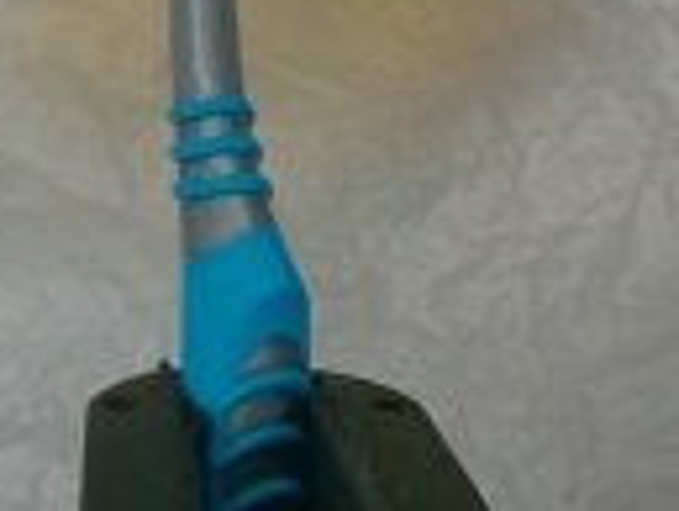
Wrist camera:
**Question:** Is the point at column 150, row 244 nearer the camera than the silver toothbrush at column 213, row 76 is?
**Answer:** nope

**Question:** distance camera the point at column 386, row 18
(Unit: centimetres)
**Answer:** I'd estimate 19.7 cm.

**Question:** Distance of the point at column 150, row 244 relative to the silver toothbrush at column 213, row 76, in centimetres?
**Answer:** Around 7.0 cm.

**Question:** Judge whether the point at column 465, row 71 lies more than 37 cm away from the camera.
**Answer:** nope

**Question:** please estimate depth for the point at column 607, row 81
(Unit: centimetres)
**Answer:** Around 19.8 cm.

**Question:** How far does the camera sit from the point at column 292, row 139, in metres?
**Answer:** Somewhere near 0.187 m.

